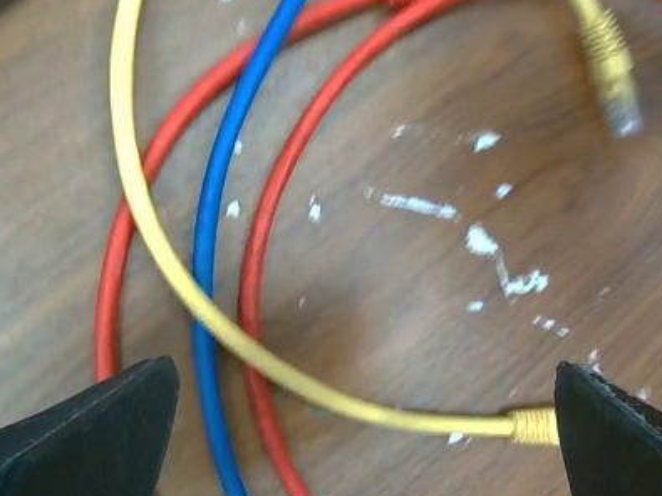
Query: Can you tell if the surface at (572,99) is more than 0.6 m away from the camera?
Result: no
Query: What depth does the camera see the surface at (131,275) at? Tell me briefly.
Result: It's roughly 0.204 m from the lens.
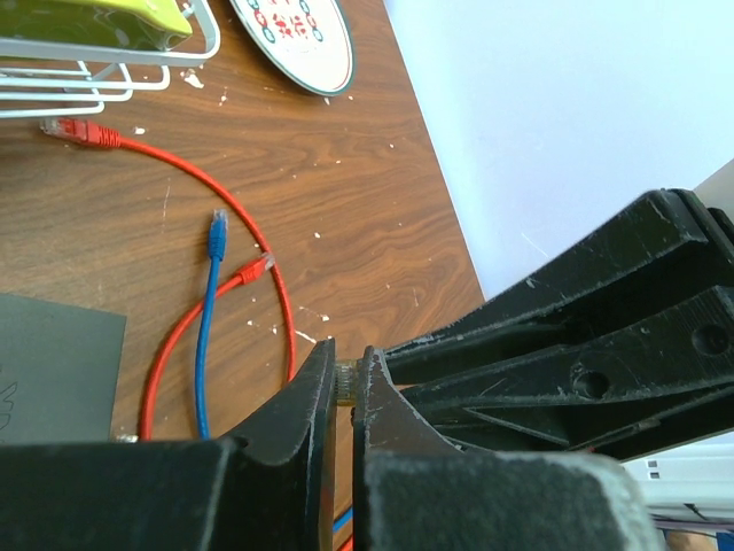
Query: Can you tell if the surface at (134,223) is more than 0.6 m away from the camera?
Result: no
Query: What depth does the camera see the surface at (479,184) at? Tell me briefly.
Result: It's roughly 0.785 m from the lens.
